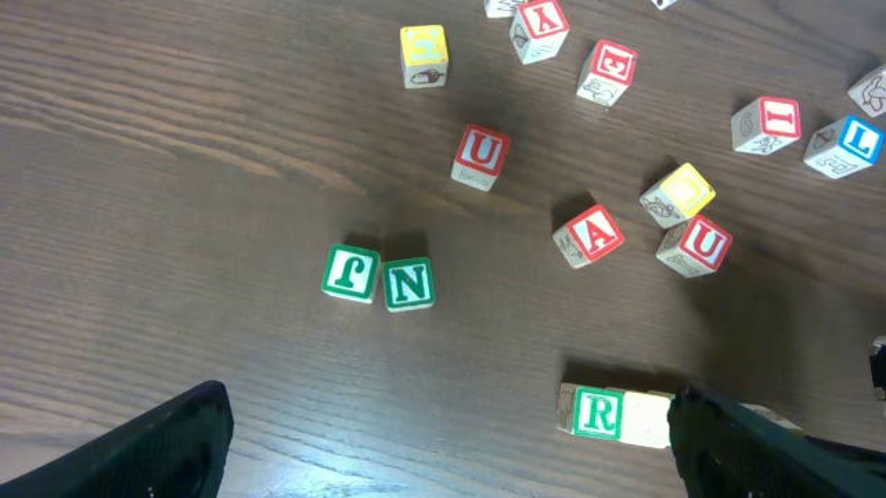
Which side edge of the image is the green-edged cube at pixel (589, 407) not close to, right or left? -> left
Reading the photo row by row from the top, which of the yellow-topped cube at pixel (681, 194) or the green-edged cube at pixel (589, 407) would you reach first? -> the yellow-topped cube
When swapping the green-faced cube at pixel (352, 264) and the green-edged cube at pixel (589, 407), which object travels toward the left of the frame: the green-edged cube at pixel (589, 407) or the green-faced cube at pixel (352, 264)? -> the green-edged cube
If a robot sorting these two by position mixed up its rule and ordered them right-to-left instead of left-to-right, which comes first, the yellow-topped cube at pixel (681, 194) or the green-faced cube at pixel (352, 264)? -> the yellow-topped cube
